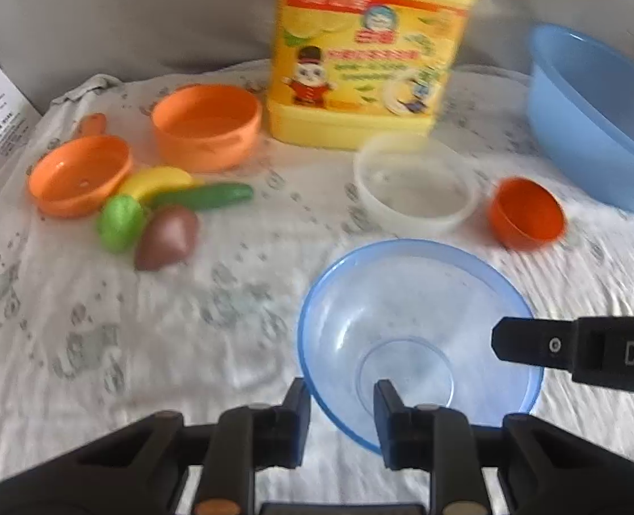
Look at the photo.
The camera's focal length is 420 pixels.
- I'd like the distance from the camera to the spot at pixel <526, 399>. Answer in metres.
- 0.153m
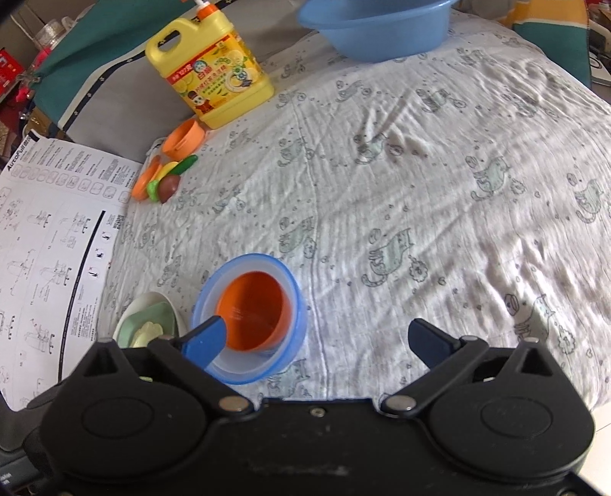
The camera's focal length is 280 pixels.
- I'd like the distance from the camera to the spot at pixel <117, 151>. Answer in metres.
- 0.656m
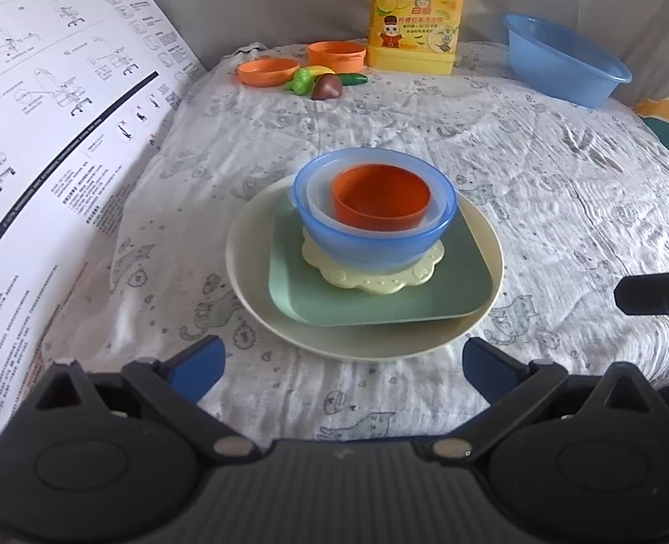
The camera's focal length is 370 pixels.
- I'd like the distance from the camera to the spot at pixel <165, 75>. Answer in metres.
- 0.500m
